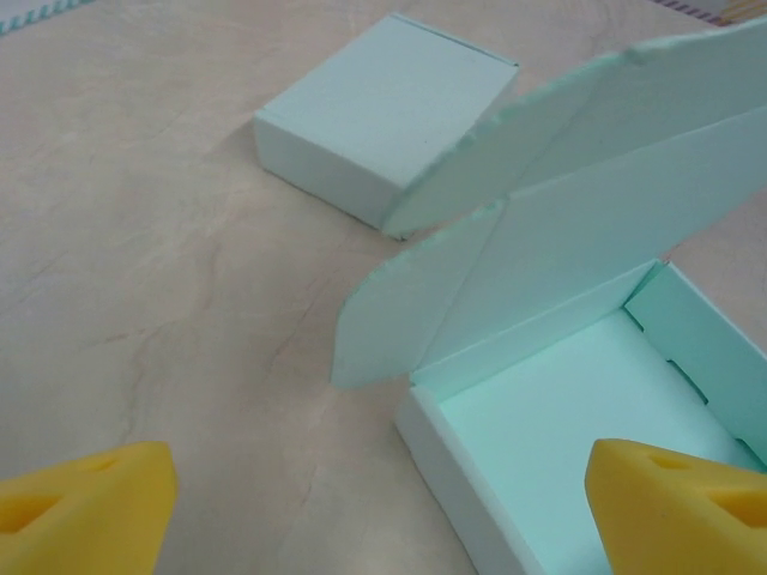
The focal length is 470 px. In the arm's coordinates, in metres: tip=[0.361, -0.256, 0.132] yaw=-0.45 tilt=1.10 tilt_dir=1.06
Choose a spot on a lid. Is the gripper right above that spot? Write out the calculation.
Lid: at (599, 204)
Spot straight below the gripper: (350, 549)
Gap right in the image: about 0.068 m
Gap up in the image: about 0.077 m
Image right, in the arm's axes = (cos(yaw), sin(yaw)) = (cos(-0.45), sin(-0.45)) = (0.900, -0.435)
Image up, in the arm's axes = (-sin(yaw), cos(yaw)) = (0.435, 0.900)
Move = gap right * image right + gap up * image up = 0.068 * (0.900, -0.435) + 0.077 * (0.435, 0.900) = (0.095, 0.040) m
Goal = tip + move = (0.361, -0.256) + (0.095, 0.040) = (0.456, -0.216) m
Length of the move = sqrt(0.095^2 + 0.040^2) = 0.103 m
Lined up (within 0.02 m)? 0.103 >= 0.02, so no
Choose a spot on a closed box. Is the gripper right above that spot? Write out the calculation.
Closed box: at (384, 114)
Spot straight below the gripper: (350, 549)
Gap right in the image: about 0.011 m
Gap up in the image: about 0.213 m
Image right, in the arm's axes = (cos(yaw), sin(yaw)) = (cos(-0.45), sin(-0.45)) = (0.900, -0.435)
Image up, in the arm's axes = (-sin(yaw), cos(yaw)) = (0.435, 0.900)
Move = gap right * image right + gap up * image up = 0.011 * (0.900, -0.435) + 0.213 * (0.435, 0.900) = (0.103, 0.187) m
Goal = tip + move = (0.361, -0.256) + (0.103, 0.187) = (0.464, -0.069) m
Length of the move = sqrt(0.103^2 + 0.187^2) = 0.213 m
Lined up (within 0.02 m)? 0.213 >= 0.02, so no
